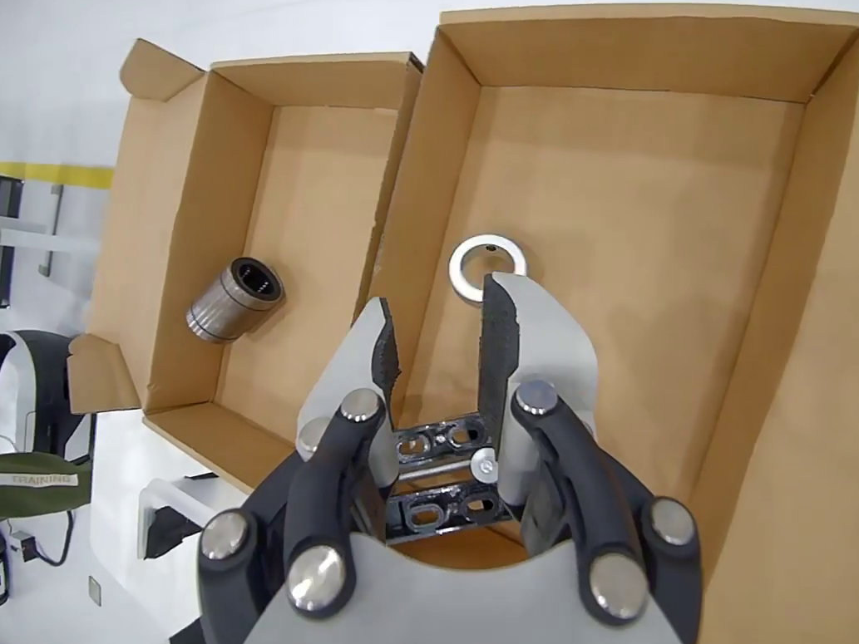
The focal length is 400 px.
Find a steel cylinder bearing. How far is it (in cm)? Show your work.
Location: (235, 298)
Endpoints: (200, 338), (270, 268)
Apparent span = √((270 − 200)² + (338 − 268)²) = 99 px
True span ≈ 8.4 cm
Depth = focal length × true span ÷ apparent span = 400 × 8.4 ÷ 99 = 33.9 cm
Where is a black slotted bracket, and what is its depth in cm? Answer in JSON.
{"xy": [449, 513], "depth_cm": 21.7}
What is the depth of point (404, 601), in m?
0.055
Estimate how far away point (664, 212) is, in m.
0.231
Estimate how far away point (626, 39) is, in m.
0.195
